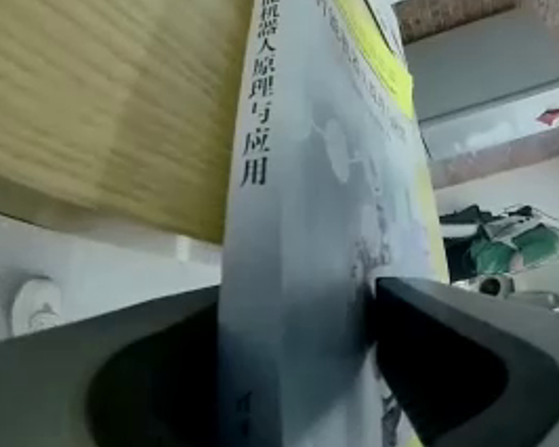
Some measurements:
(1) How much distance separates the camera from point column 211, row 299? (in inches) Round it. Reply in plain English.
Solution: Point column 211, row 299 is at a depth of 3 inches.
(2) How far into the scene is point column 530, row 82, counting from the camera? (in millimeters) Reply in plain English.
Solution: The depth of point column 530, row 82 is 1071 millimeters.
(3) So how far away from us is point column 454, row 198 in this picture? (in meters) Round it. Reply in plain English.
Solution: Point column 454, row 198 is at a depth of 3.97 meters.
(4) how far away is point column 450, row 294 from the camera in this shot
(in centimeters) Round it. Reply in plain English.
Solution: Along the camera's viewing axis, point column 450, row 294 is 8 centimeters out.
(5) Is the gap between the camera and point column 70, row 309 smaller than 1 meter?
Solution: yes
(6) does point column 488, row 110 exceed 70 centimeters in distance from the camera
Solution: yes
